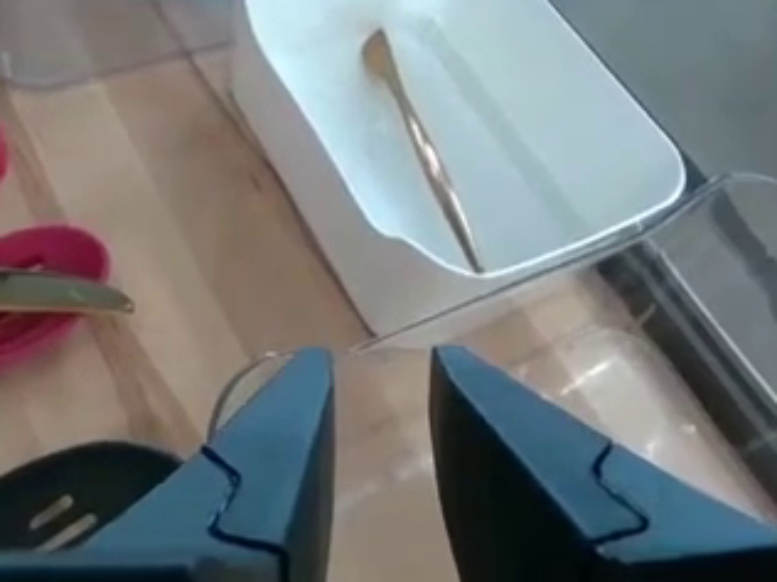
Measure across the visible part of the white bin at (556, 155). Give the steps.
Actual span ≈ 15.2 cm
Edge pixels: (279, 176), (556, 13)
Span in pixels = √((556 - 279)² + (176 - 13)²) = 321 px
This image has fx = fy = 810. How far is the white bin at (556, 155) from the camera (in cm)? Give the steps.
Depth = focal length · actual span / span in pixels = 810 · 15.2 / 321 = 38.4 cm
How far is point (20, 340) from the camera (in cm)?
30.6
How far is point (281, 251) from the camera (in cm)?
37.0
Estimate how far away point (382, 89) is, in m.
0.43
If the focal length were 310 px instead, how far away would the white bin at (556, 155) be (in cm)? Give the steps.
Depth = focal length · actual span / span in pixels = 310 · 15.2 / 321 = 14.7 cm
